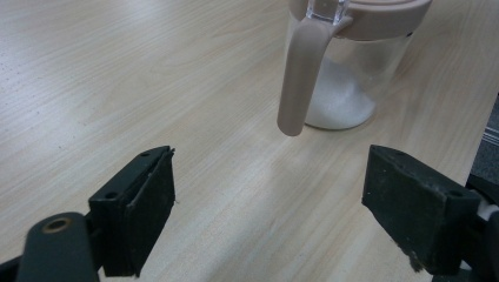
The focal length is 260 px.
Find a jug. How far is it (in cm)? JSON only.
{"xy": [348, 35], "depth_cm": 13.5}
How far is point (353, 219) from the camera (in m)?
0.15
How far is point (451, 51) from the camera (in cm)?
27.0
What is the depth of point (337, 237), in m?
0.15
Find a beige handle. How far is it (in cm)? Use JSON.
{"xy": [314, 32], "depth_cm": 12.1}
